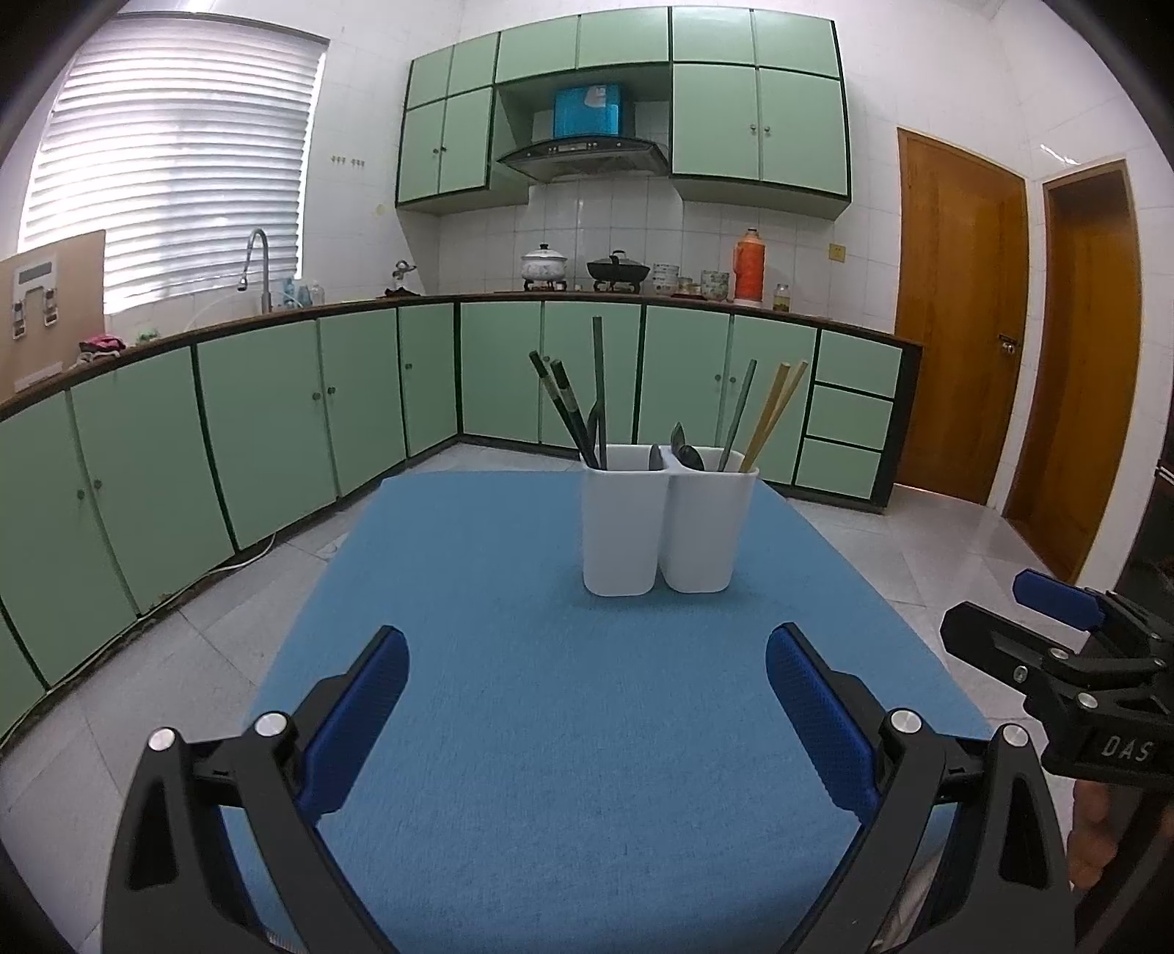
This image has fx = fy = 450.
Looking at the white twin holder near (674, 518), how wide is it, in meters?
~0.144 m.
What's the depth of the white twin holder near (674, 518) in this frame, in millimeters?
~380 mm.
